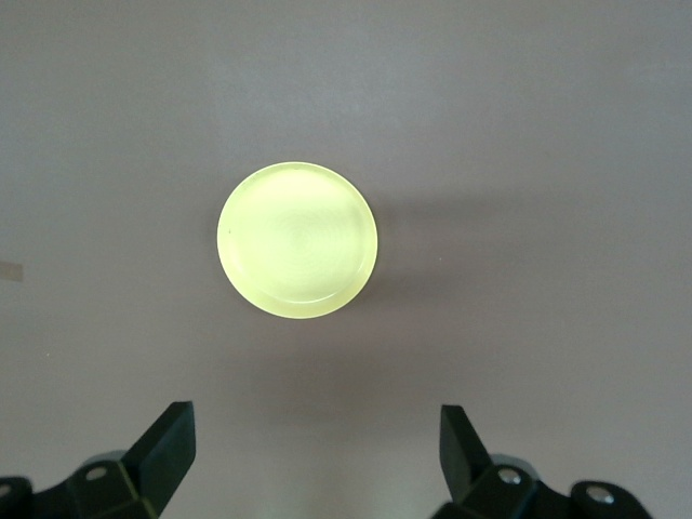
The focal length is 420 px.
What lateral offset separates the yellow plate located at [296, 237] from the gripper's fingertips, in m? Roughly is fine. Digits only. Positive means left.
+0.05
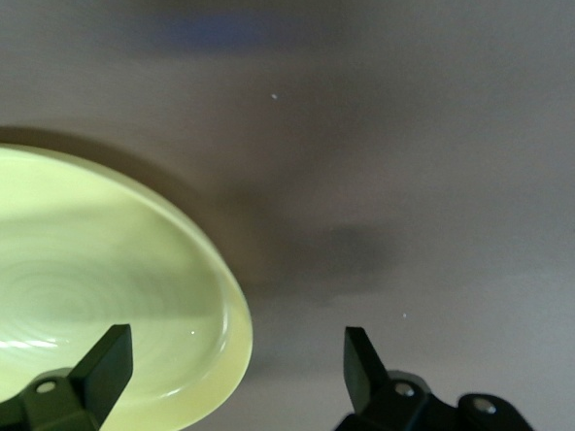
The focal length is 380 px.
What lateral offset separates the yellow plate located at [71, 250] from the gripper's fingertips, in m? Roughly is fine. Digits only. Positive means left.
+0.07
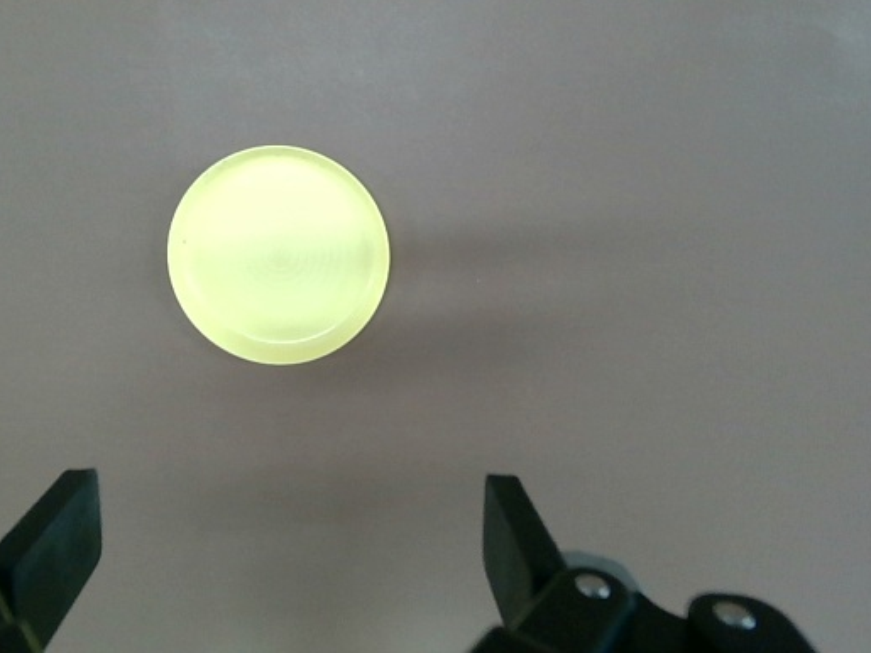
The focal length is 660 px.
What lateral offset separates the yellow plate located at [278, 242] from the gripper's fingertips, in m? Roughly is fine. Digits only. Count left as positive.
+0.04
